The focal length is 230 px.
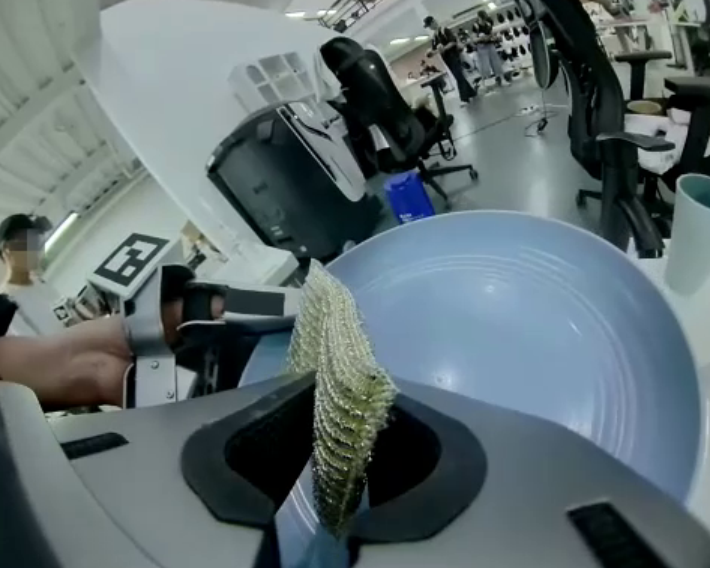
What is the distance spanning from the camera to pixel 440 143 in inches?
57.08

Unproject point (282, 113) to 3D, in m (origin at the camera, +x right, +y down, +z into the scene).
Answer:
(-0.392, -0.944, 1.021)

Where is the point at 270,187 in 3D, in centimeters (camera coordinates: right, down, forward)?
(-45.6, -52.6, 111.7)

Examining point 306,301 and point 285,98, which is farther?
point 285,98

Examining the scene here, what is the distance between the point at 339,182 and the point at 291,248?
20.87 inches

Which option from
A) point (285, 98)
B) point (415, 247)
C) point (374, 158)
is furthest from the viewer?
point (285, 98)

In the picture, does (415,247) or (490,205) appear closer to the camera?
(415,247)

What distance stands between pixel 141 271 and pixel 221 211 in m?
1.521

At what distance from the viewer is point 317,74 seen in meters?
0.862

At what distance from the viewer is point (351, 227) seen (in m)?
1.433

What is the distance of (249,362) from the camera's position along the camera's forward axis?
6.33 inches

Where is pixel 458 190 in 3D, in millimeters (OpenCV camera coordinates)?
(715, -626, 1408)

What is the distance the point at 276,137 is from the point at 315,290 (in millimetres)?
1241

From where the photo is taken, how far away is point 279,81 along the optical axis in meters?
1.881

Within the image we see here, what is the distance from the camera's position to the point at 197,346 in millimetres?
151

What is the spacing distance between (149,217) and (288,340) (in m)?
4.628

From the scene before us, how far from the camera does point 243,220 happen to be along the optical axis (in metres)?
1.401

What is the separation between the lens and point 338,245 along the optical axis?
4.511ft

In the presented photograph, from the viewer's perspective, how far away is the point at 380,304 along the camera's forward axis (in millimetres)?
201

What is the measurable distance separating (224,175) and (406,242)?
1418 millimetres

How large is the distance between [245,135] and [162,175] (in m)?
0.732

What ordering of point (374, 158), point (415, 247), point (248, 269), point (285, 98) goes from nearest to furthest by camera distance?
point (415, 247), point (248, 269), point (374, 158), point (285, 98)
